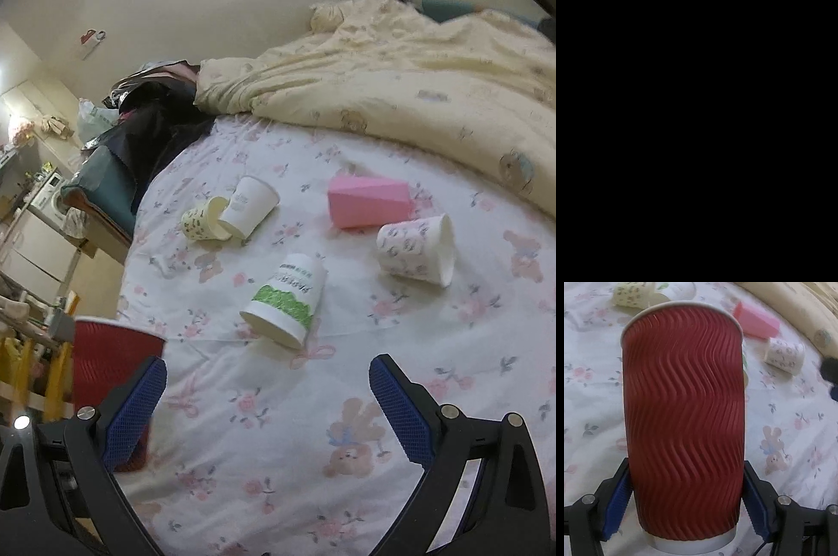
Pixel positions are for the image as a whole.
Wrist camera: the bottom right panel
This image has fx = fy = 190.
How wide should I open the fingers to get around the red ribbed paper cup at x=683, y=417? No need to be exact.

approx. 6 centimeters

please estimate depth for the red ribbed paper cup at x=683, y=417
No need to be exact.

approx. 8 centimeters

